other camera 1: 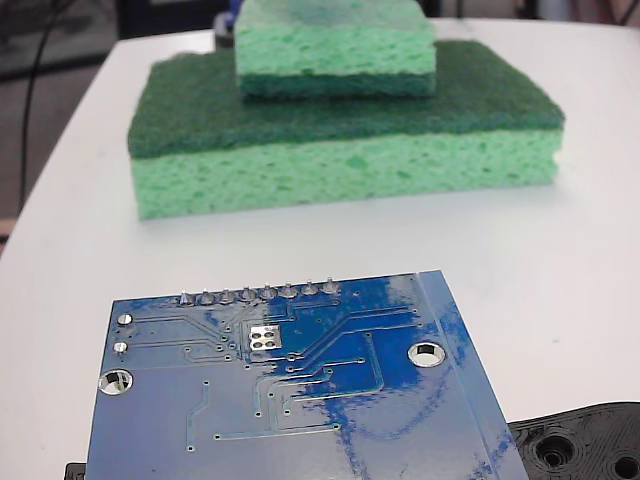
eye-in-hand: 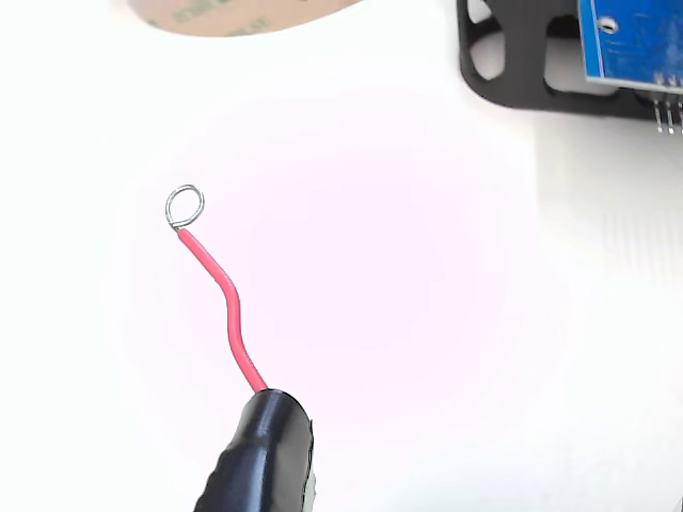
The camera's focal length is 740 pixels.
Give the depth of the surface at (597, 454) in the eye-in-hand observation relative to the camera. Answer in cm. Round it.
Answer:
Approx. 26 cm
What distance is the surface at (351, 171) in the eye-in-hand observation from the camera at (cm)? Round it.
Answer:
Approx. 34 cm
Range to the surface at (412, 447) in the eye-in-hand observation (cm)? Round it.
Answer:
Approx. 27 cm
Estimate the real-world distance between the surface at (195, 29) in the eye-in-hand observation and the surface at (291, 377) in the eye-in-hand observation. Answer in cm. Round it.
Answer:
Approx. 23 cm
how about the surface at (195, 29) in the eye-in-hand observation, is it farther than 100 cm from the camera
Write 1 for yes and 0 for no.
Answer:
0
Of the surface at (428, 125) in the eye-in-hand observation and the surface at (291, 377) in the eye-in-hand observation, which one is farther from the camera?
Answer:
The surface at (428, 125) in the eye-in-hand observation
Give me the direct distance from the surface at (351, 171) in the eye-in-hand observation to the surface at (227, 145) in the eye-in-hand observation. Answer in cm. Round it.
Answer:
Approx. 7 cm
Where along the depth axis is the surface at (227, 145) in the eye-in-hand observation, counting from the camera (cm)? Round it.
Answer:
Approx. 36 cm
